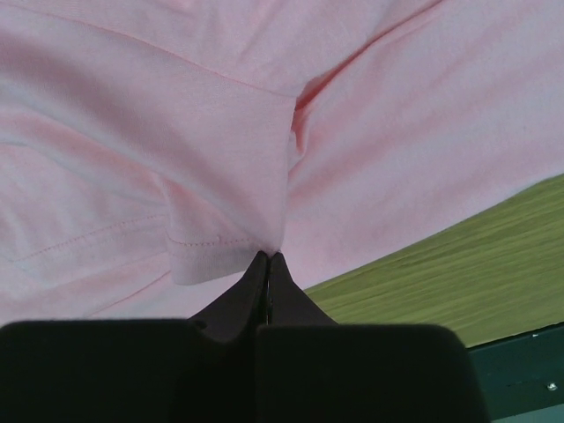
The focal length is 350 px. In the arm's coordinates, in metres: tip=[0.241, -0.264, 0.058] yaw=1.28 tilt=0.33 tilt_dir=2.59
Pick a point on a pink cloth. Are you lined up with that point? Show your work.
Pink cloth: pixel (187, 137)
Going straight down, the gripper lands at: (267, 235)
Error right in the image ≈ -0.033 m
Error up in the image ≈ 0.044 m
Image right, in the arm's axes = (cos(yaw), sin(yaw)) = (cos(1.28), sin(1.28)) = (0.287, 0.958)
Image up, in the arm's axes = (-sin(yaw), cos(yaw)) = (-0.958, 0.287)
Move = error right × image right + error up × image up = -0.033 × (0.287, 0.958) + 0.044 × (-0.958, 0.287) = (-0.052, -0.019) m
Target = tip + move = (0.241, -0.264) + (-0.052, -0.019) = (0.189, -0.283) m
Distance to move = √((-0.052)² + (-0.019)²) = 0.055 m
Lined up (within 0.02 m)? 0.055 ≥ 0.02, so no
